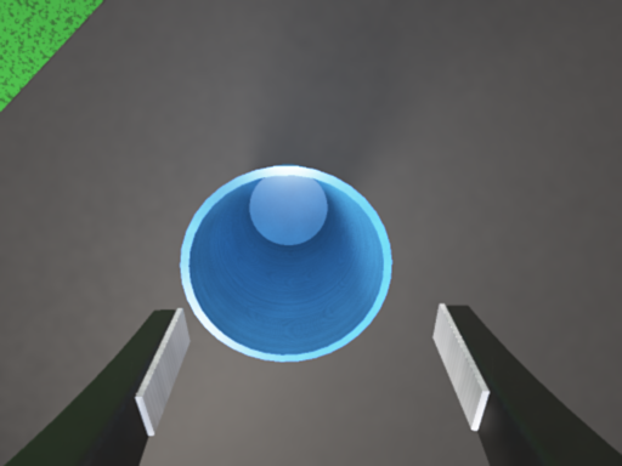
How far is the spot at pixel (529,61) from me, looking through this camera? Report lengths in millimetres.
231
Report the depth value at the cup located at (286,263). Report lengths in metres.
0.229
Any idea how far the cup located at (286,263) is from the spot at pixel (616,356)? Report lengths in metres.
0.284
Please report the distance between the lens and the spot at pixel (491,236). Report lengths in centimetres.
26.4
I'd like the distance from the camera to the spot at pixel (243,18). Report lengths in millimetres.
216
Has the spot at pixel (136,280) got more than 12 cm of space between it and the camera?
yep
